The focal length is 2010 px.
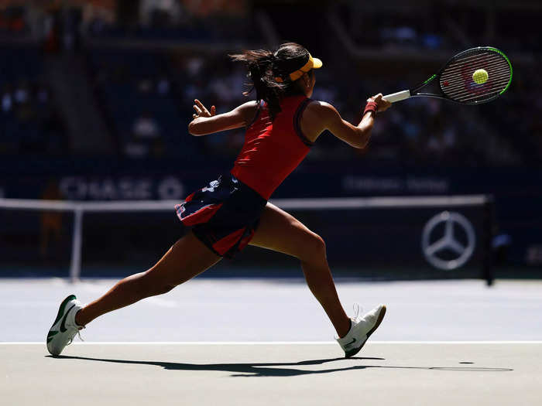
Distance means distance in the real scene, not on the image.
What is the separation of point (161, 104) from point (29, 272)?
432 inches

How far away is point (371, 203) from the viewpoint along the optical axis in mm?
25281

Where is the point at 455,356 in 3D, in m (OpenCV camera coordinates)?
(1.02, 0.85, 11.14)

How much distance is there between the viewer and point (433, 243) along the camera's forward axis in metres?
32.0

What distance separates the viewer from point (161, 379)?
9406 mm

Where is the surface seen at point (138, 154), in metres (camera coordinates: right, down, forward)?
(-2.33, -0.86, 35.59)

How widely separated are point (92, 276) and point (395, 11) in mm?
25889

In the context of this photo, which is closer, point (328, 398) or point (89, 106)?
point (328, 398)

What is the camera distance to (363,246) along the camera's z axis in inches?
1292

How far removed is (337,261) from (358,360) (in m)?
21.7

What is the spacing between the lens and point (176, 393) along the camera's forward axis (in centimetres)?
861

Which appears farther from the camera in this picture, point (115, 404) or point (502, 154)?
point (502, 154)

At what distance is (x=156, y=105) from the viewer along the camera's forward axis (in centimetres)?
3903

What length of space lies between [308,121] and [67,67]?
32.2m

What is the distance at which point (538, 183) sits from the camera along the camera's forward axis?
113 feet

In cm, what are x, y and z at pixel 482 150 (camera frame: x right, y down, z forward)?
(416, -103, 3953)

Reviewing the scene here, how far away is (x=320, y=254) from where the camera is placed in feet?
36.1

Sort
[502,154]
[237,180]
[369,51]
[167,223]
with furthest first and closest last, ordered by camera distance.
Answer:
1. [369,51]
2. [502,154]
3. [167,223]
4. [237,180]

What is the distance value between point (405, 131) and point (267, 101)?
2957 cm

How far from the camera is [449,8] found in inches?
2048

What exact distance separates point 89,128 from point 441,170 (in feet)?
27.8

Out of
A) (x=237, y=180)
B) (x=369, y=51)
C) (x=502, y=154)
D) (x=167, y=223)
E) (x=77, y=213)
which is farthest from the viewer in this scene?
(x=369, y=51)

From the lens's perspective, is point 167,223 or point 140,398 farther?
point 167,223
